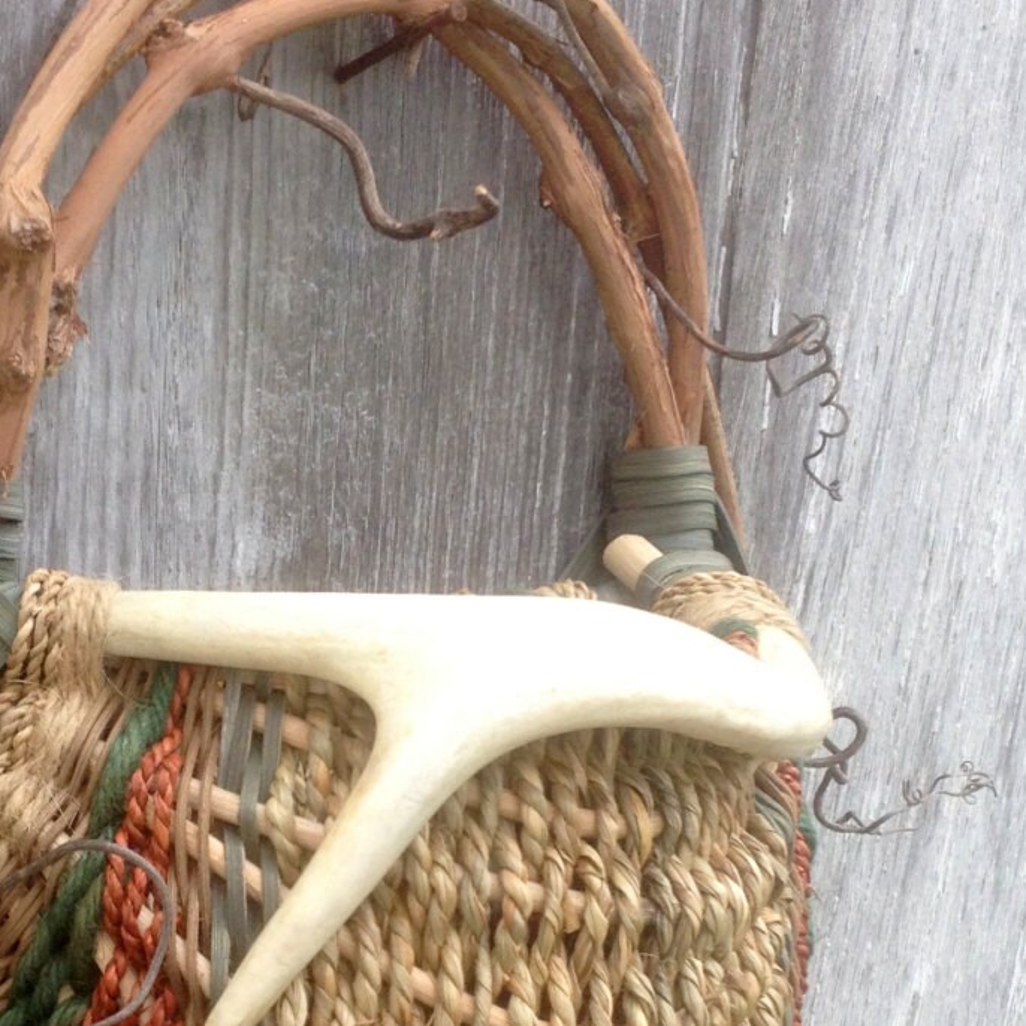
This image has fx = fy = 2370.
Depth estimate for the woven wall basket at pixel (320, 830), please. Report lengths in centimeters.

50.7

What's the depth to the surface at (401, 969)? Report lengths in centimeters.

49.8

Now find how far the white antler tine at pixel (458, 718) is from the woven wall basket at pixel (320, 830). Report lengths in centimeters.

4.1

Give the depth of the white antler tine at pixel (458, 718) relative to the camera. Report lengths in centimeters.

48.9

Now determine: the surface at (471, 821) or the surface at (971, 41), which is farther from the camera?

surface at (971, 41)

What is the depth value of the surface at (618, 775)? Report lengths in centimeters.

52.2

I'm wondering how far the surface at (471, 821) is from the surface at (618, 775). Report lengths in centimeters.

3.9

